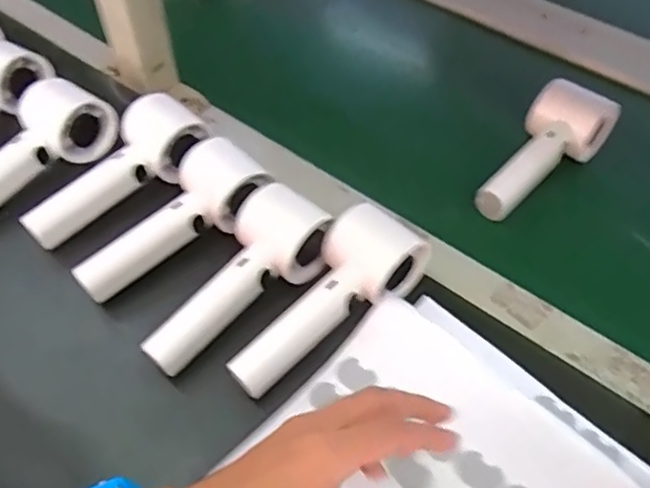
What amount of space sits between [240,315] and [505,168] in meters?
0.251

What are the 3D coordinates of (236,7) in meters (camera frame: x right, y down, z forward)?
(-0.116, -0.310, 0.797)

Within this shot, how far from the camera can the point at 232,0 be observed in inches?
31.24

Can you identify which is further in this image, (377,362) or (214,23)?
(214,23)

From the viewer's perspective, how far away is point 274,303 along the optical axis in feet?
1.458

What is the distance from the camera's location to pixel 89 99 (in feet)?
1.702

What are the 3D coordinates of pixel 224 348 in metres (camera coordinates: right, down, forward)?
(-0.070, 0.073, 0.428)

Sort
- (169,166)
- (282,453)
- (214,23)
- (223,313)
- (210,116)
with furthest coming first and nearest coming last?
(214,23)
(210,116)
(169,166)
(223,313)
(282,453)

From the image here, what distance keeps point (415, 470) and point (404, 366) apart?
68 mm

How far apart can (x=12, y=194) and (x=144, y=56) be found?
0.168 meters

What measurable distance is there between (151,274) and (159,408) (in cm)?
10.3

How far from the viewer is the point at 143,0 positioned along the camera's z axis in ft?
1.737

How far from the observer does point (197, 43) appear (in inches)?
31.50

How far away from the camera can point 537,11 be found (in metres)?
0.695

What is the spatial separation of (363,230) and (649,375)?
0.720 ft

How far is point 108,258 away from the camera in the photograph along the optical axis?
44.0cm

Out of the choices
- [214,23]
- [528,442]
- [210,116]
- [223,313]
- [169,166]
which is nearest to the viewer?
[528,442]

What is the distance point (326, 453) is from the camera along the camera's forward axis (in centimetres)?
29.0

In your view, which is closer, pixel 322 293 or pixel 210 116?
pixel 322 293

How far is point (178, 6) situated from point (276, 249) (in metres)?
0.494

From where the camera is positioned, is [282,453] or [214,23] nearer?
[282,453]

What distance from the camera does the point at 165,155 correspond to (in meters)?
0.492

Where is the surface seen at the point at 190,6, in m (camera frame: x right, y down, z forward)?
(-0.173, -0.306, 0.784)
